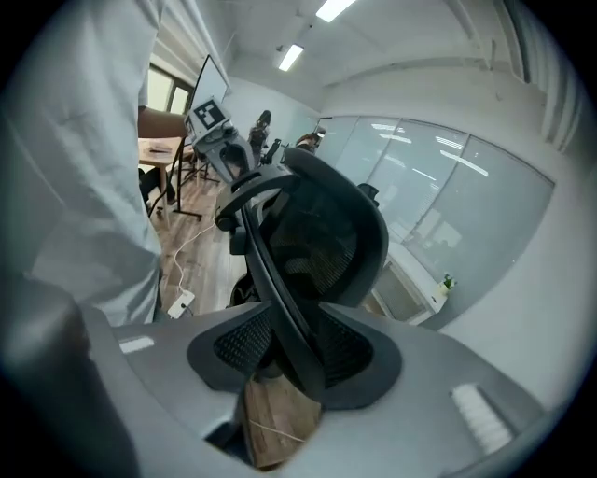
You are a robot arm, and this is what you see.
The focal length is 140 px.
Input: Which of the point at 422,274 and the point at 241,113 is at the front, depth-wise?
Output: the point at 422,274
Input: Which lies at the greater depth: the point at 373,158 or the point at 194,233?
Output: the point at 373,158
Input: How far away does the point at 393,233 sit from the point where this was shot (metres)?
Output: 1.63 m
Input: Measure the straight-line distance from the point at 422,274 to the point at 388,198. Measure in metres.
Output: 1.11 m
Input: How much farther than the point at 179,260 is the point at 388,198 from the camera (metres)?
Output: 0.70 m
Input: Let me check the distance from the point at 373,158 to the point at 393,233. Measure in metres.
Output: 1.30 m
Input: Can you measure the point at 194,233 to the point at 179,260 (metres)?
Output: 0.37 m
